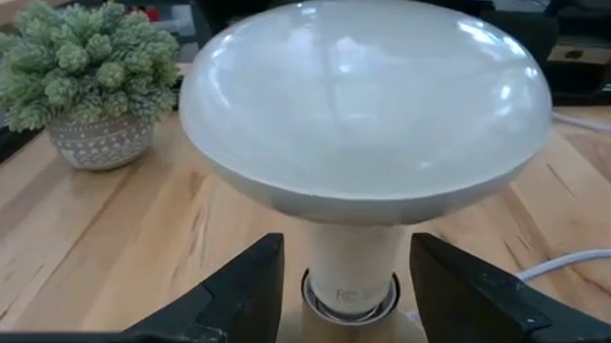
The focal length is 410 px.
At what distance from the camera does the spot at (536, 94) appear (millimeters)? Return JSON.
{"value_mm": 89}
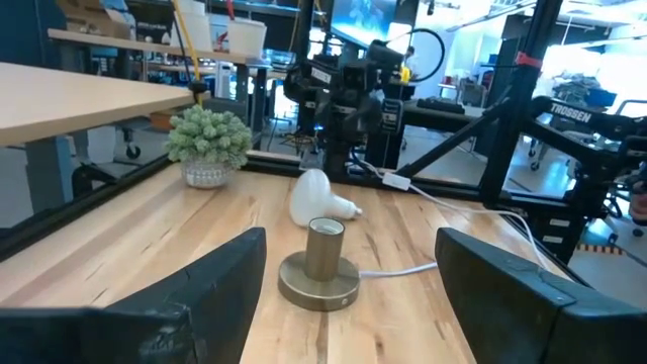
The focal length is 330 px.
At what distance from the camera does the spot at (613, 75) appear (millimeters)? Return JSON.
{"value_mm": 3910}
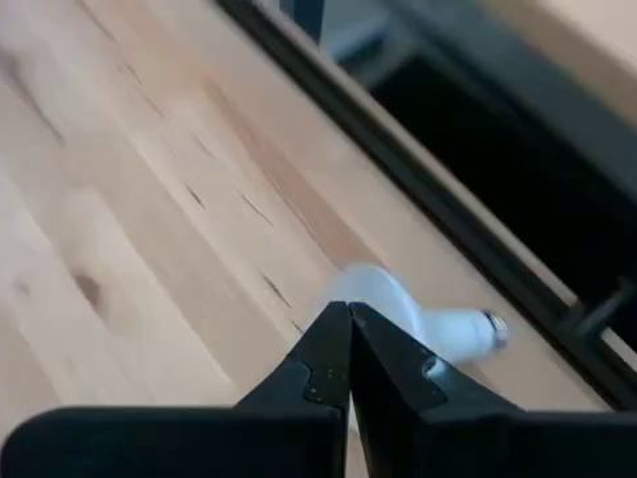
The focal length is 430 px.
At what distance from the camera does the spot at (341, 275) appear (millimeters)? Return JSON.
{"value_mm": 274}
